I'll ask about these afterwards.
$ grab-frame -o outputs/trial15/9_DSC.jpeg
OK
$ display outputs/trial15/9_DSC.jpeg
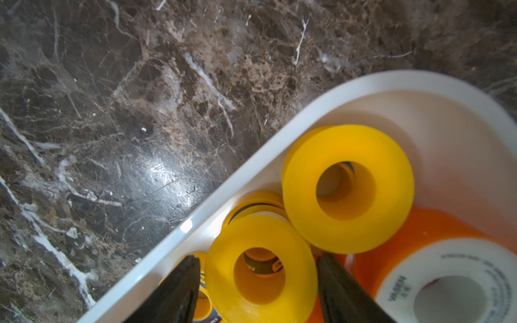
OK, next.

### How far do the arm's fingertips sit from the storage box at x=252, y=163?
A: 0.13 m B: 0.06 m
B

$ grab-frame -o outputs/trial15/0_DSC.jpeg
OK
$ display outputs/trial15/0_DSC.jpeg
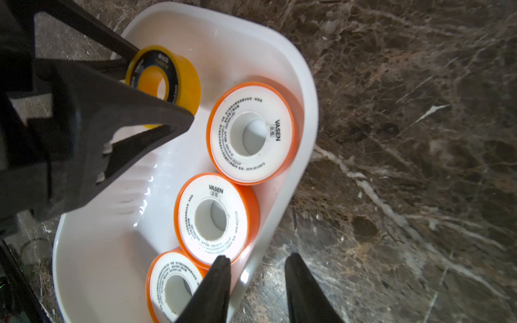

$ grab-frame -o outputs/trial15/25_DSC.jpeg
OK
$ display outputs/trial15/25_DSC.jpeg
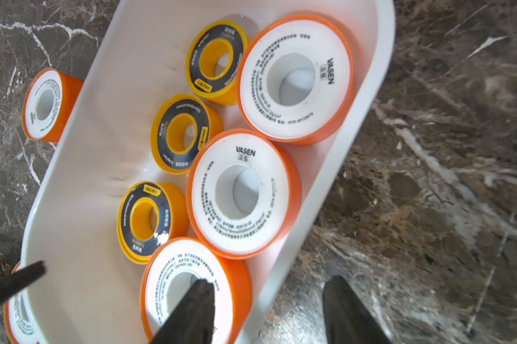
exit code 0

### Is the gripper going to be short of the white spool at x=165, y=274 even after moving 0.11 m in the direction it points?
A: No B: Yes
A

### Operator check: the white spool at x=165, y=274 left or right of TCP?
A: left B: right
A

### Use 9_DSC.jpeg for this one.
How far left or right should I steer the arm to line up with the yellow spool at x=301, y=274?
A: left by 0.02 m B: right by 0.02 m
B

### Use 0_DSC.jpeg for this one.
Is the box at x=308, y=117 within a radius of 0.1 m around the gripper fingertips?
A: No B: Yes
B

